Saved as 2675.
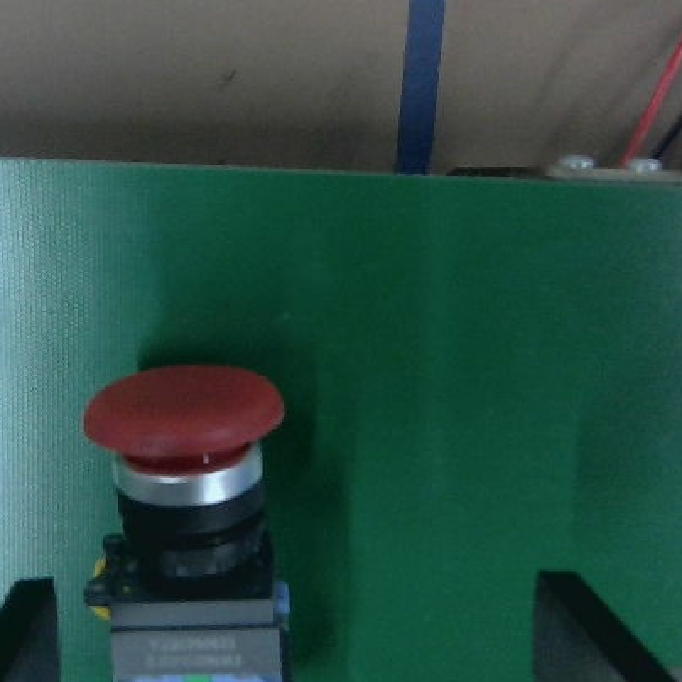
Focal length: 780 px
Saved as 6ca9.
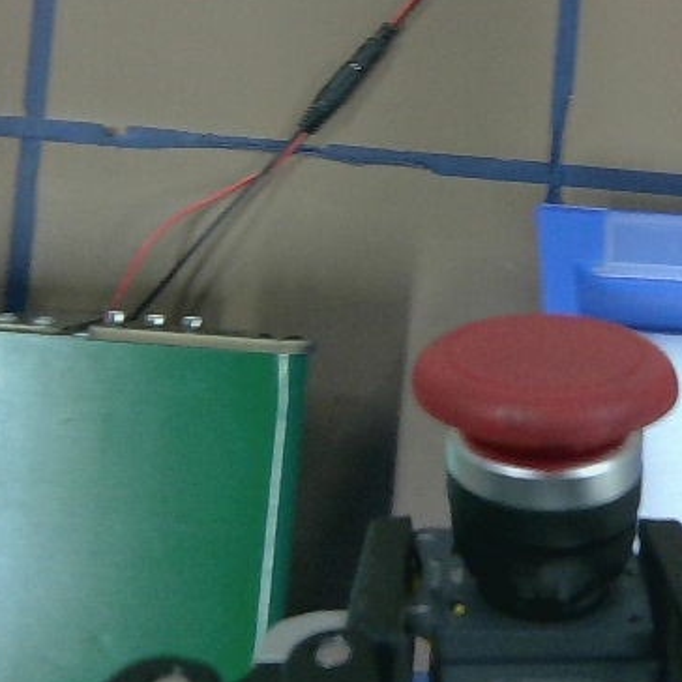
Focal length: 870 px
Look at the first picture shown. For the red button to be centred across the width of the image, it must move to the right.
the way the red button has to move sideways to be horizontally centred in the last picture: left.
